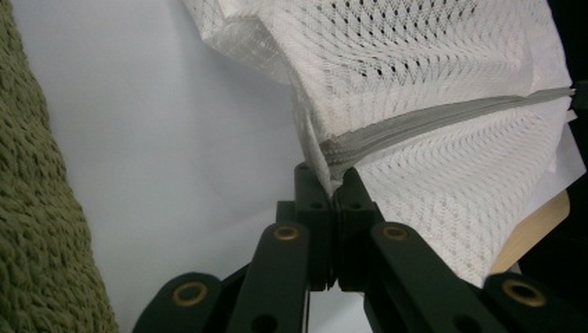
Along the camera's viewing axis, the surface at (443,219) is 168 millimeters out.
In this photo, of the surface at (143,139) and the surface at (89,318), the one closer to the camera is the surface at (89,318).
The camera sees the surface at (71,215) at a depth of 120 millimeters.
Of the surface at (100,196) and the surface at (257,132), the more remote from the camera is the surface at (257,132).
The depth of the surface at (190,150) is 168 millimeters.
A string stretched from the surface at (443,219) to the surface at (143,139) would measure 169 millimeters.
